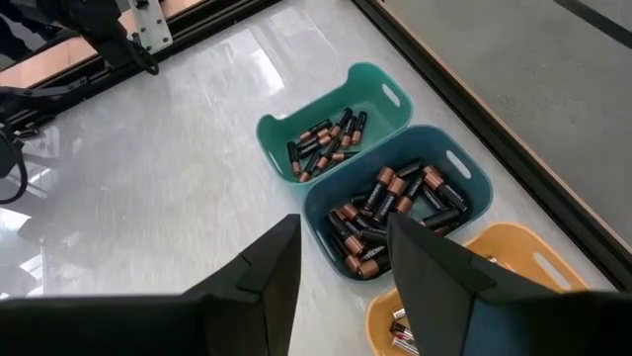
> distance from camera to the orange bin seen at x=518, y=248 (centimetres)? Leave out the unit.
26.4
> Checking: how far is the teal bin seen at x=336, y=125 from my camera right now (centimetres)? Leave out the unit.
38.6
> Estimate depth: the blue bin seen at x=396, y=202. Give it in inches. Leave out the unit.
12.6
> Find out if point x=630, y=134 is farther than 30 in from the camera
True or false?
True
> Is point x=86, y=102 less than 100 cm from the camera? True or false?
True
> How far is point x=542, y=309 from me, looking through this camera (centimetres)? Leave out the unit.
4.3
